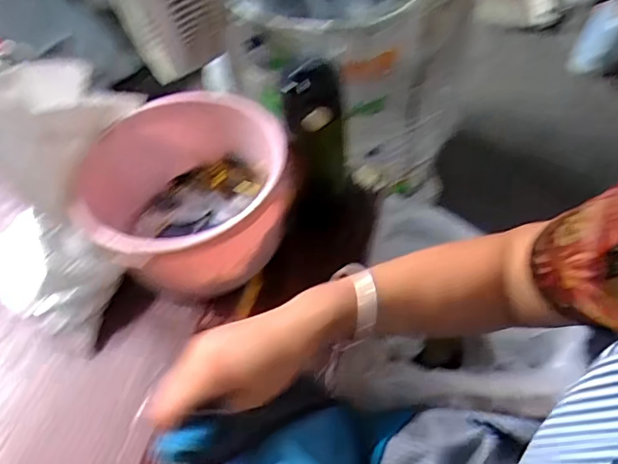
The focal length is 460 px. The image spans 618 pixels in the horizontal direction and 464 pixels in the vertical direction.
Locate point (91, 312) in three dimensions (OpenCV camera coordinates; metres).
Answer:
(-0.242, 0.090, 0.509)

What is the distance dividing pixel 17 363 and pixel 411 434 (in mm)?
434

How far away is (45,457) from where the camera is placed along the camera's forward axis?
17.85 inches

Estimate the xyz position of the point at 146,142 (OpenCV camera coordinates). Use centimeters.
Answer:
(-19.9, -10.9, 56.1)

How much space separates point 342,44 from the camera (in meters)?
0.834

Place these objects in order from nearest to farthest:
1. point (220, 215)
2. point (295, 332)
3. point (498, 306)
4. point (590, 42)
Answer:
point (295, 332) → point (498, 306) → point (220, 215) → point (590, 42)

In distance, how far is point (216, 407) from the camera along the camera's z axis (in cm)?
31.9

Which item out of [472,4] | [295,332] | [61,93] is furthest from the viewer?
[472,4]

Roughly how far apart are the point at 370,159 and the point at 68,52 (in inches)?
45.66

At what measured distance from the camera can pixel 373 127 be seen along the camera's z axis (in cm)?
104.9

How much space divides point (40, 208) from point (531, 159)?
1.731m

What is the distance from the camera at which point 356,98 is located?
37.15 inches

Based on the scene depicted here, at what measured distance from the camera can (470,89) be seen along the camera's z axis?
1.359 meters

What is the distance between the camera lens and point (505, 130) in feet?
5.363

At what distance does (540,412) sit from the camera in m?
0.611

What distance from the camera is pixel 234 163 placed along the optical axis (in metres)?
0.574

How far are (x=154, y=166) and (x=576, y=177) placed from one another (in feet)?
5.872

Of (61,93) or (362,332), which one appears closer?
(362,332)

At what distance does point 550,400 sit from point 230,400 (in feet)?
1.636

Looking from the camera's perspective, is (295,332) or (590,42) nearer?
(295,332)

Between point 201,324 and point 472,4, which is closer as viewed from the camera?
point 201,324

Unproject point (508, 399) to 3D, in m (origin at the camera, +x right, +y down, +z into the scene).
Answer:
(0.263, 0.221, 0.605)

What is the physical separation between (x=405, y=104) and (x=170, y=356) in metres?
0.749
